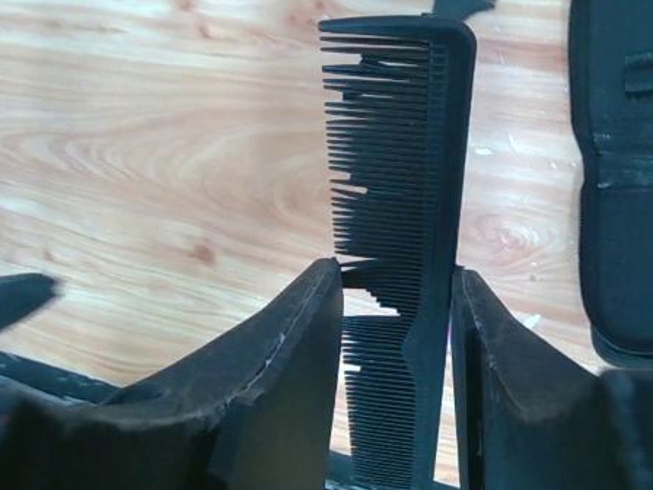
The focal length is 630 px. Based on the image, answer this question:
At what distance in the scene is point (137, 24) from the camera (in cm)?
40.4

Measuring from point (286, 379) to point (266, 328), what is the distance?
19 millimetres

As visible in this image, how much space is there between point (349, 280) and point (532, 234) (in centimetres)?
21.4

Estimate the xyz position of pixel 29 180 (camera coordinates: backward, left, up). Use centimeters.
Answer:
(-47.4, 20.6, 4.7)

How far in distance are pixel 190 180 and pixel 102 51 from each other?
0.10 m

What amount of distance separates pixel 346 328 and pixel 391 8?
0.24 m

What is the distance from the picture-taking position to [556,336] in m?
0.34

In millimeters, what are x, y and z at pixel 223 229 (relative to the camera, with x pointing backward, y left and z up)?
(-417, 64, 10)

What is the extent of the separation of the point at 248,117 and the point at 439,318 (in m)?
0.27

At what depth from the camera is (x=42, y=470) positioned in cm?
4.1

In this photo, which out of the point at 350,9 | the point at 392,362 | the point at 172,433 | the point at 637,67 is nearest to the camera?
the point at 172,433

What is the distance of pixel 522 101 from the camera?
0.32 metres

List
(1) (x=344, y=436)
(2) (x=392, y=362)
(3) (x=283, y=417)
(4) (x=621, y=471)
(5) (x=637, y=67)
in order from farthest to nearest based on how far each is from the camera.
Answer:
(1) (x=344, y=436) > (5) (x=637, y=67) > (2) (x=392, y=362) > (3) (x=283, y=417) > (4) (x=621, y=471)

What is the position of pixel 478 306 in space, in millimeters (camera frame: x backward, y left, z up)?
(-107, -27, -11)

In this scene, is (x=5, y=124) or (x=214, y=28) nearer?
(x=214, y=28)

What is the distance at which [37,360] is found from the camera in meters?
0.52

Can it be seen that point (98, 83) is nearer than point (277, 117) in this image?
No

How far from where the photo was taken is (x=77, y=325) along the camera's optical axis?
0.49m

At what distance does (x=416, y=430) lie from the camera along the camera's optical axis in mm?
168

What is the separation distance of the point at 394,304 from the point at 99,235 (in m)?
0.35

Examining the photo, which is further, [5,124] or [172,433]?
[5,124]

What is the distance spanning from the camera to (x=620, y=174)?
29.9 centimetres

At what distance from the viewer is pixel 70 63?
1.422ft
